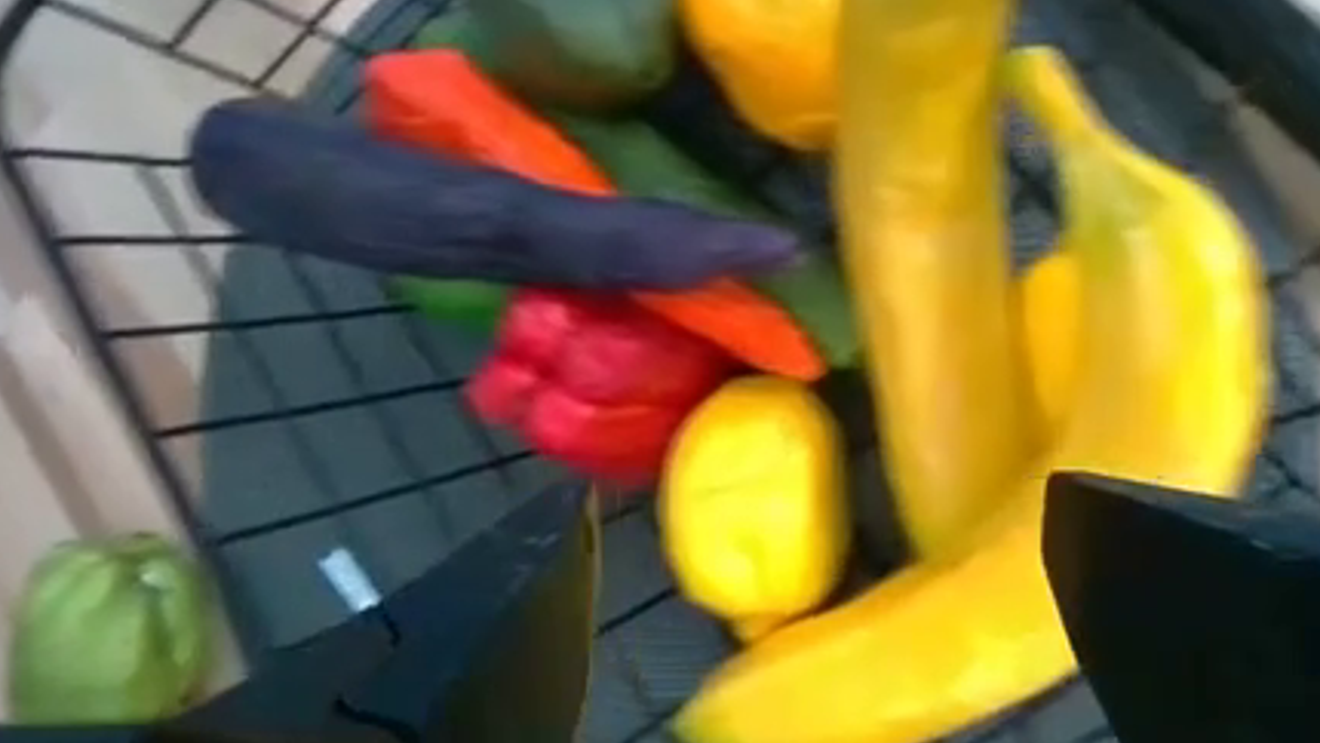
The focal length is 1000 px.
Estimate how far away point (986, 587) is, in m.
0.211
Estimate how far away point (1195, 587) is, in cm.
7.8
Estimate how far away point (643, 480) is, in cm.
27.7
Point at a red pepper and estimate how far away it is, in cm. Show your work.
Location: (597, 376)
Edges: (499, 330), (678, 426)
Span in pixels = sqrt((678 - 499)^2 + (426 - 330)^2) = 203 px
Actual span: about 5.3 cm
Depth = focal length * actual span / span in pixels = 1000 * 5.3 / 203 = 26.1 cm
